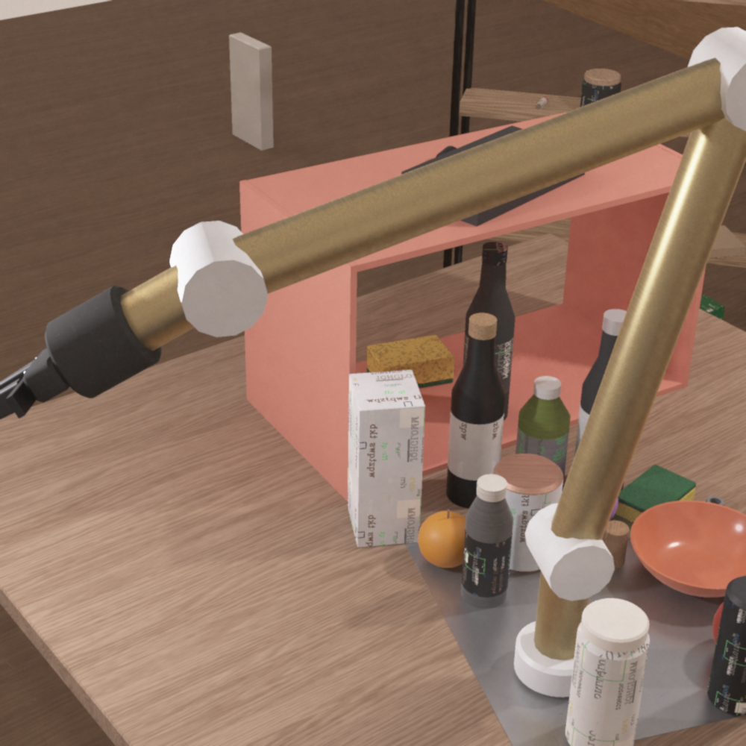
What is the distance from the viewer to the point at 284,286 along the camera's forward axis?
3.462 feet

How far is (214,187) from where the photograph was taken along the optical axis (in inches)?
166.88

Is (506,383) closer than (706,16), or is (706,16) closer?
(506,383)

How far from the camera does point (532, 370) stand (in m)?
1.881

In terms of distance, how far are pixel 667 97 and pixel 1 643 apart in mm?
1805

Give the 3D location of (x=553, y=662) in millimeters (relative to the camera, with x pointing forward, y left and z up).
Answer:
(1353, -172, -277)

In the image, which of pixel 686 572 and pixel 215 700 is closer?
pixel 215 700

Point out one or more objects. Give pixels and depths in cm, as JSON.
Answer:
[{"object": "box", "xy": [385, 457], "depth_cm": 150.2}, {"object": "bowl", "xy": [691, 545], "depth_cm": 156.4}]

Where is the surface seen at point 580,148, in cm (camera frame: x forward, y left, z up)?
(107.0, -15.7, 17.0)

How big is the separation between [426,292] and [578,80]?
10.681 feet

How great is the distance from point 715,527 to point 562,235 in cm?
179.0

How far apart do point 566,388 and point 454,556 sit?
0.418m

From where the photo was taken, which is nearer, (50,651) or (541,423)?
(50,651)

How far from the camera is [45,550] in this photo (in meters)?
1.546

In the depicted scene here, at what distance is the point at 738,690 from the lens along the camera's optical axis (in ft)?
4.346

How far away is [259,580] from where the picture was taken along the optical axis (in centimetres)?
150.8

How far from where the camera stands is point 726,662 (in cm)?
131.9

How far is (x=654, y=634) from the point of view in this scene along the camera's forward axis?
1.443 meters
